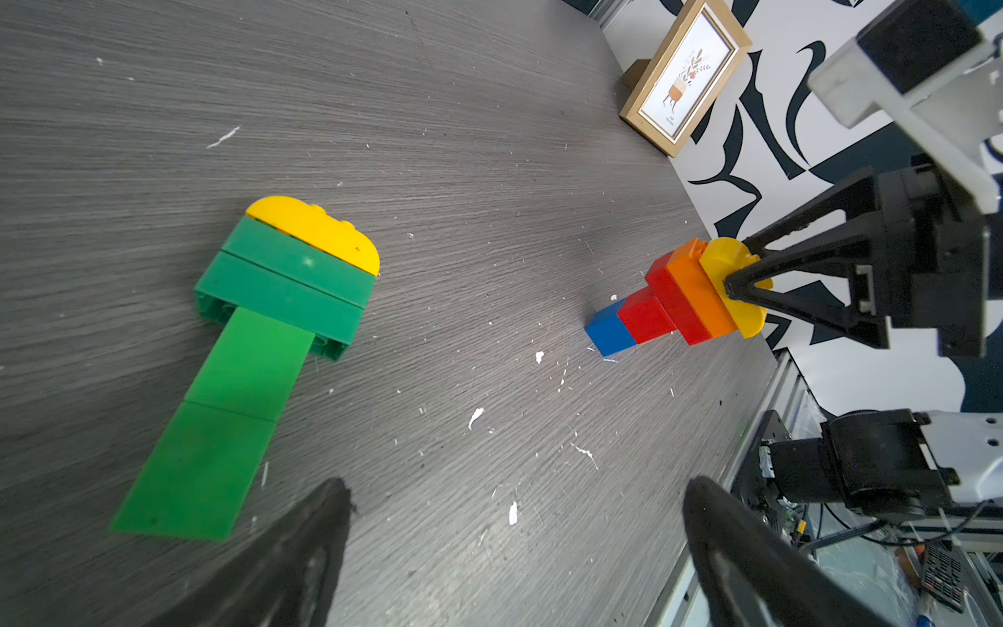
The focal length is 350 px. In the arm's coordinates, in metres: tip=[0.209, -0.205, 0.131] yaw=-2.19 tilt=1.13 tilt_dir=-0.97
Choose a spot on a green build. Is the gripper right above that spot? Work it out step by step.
Green build: at (282, 293)
Spot straight below the gripper: (375, 512)
Offset right in the picture: about -0.069 m
Offset up in the picture: about 0.079 m
Picture right, in the arm's axes = (cos(yaw), sin(yaw)) = (cos(-2.19), sin(-2.19)) = (-0.580, -0.814)
Picture up, in the arm's axes = (-sin(yaw), cos(yaw)) = (0.814, -0.580)
Move = offset right * picture right + offset up * picture up = -0.069 * (-0.580, -0.814) + 0.079 * (0.814, -0.580) = (0.104, 0.010) m
Target = tip + move = (0.209, -0.205) + (0.104, 0.010) = (0.313, -0.195) m
Distance to move = sqrt(0.104^2 + 0.010^2) = 0.104 m
Lined up (within 0.02 m)? 0.104 >= 0.02, so no
